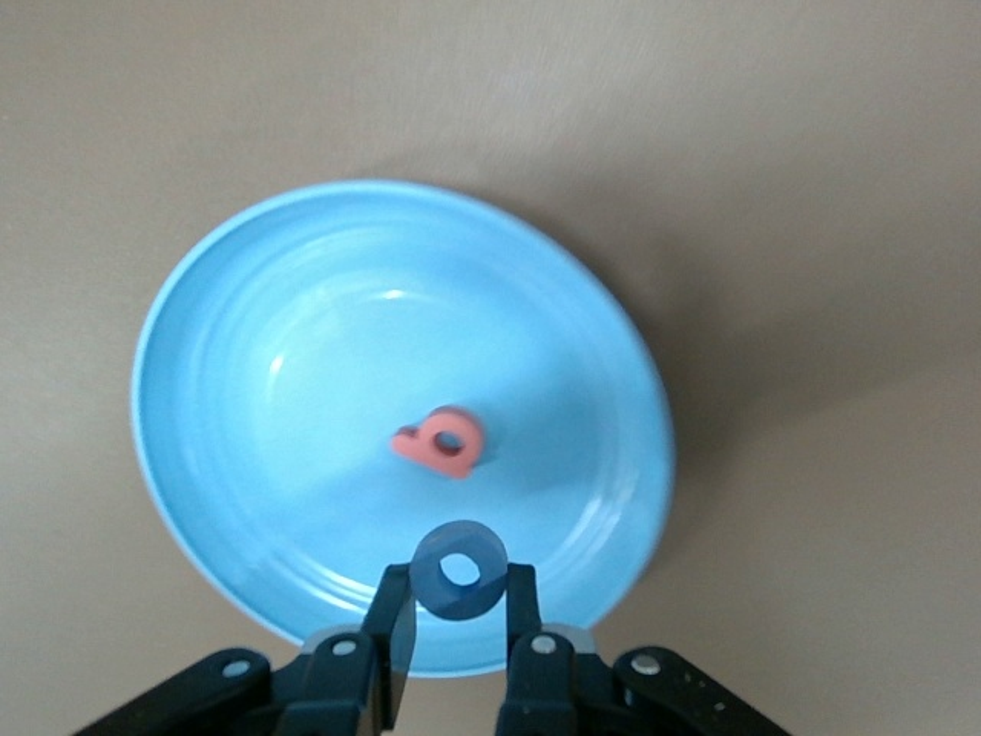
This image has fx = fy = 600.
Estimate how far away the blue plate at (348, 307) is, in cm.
21.7
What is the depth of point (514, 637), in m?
0.124
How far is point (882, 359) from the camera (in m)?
0.202
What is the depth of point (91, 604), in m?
0.290
